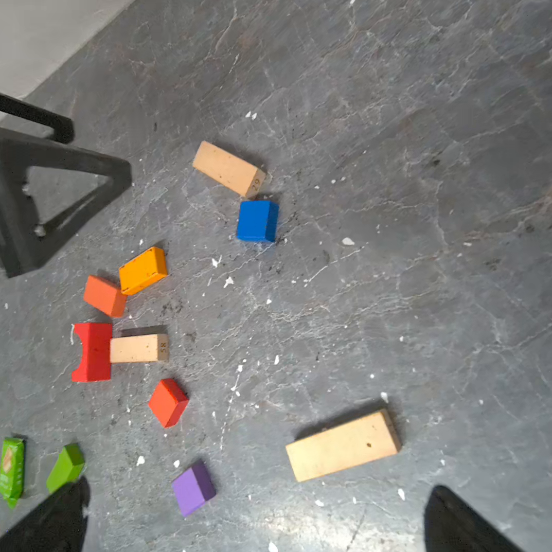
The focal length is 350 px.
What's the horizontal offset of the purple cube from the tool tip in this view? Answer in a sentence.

The horizontal offset in the image from the tool tip to the purple cube is 5.1 centimeters to the left.

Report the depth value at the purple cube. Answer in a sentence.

The range from the camera to the purple cube is 29.5 centimeters.

